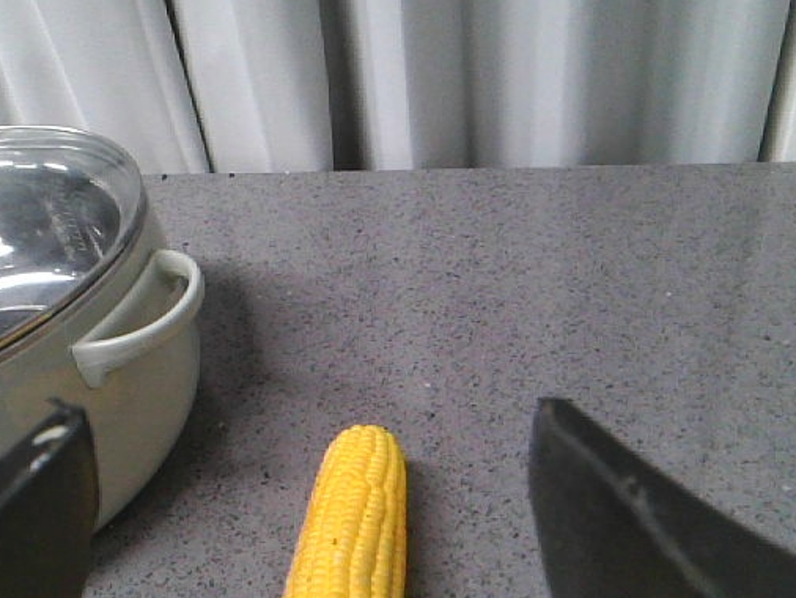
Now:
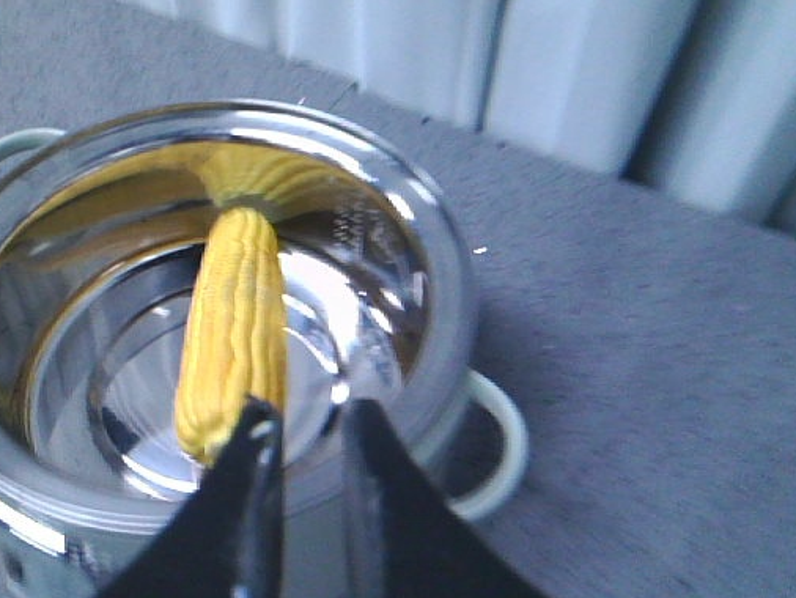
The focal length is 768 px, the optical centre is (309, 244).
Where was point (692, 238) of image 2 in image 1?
[394, 194]
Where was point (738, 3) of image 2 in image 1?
[343, 2]
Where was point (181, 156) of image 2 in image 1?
out of view
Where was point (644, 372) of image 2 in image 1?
[369, 289]
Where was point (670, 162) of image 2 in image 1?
[361, 145]
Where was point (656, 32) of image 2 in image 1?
[299, 43]
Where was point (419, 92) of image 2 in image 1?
[151, 156]
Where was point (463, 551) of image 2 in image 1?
on the gripper
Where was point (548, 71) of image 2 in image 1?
[237, 100]
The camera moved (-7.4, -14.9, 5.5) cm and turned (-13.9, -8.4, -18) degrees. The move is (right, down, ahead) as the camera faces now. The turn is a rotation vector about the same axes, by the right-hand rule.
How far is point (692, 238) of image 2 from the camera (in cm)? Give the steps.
Same point in image 1: (394, 194)
Lens distortion: small
With the camera's turn undone = (394, 194) rotated by (13.9, 8.4, 18) degrees = (558, 49)
Shift in y = 49 − 238 = -189 px
Pixels from centre = 49 − 244 = -195 px
Depth = (focal length × move down − pixels from centre × move ahead) / shift = (768 × (-14.9) − (-195) × 5.5) / (-189) = (-11443.2 − (-1072.5)) / (-189) = -10370.7 / (-189) = 54.9 cm
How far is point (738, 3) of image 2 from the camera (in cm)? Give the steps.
Same point in image 1: (343, 2)
Lens distortion: small
With the camera's turn undone = (343, 2) rotated by (13.9, 8.4, 18) degrees = (583, -186)
Shift in y = -186 − 3 = -189 px
Pixels from centre = -186 − 244 = -430 px
Depth = (focal length × move down − pixels from centre × move ahead) / shift = (768 × (-14.9) − (-430) × 5.5) / (-189) = (-11443.2 − (-2365)) / (-189) = -9078.2 / (-189) = 48.0 cm
